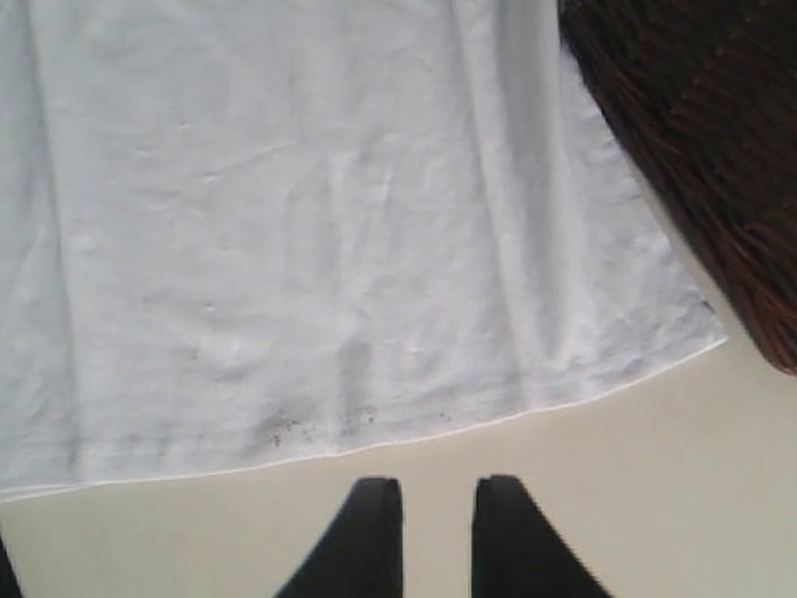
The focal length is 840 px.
Could you tell me how far to the left or right the hem seen at 401,437 is from the fingers? Report lengths in inches.
Answer:
left by 0.5 inches
What forward distance along the gripper's axis separates the fingertips from the hem seen at 401,437? Report lengths in inches.
Answer:
approx. 10.8 inches
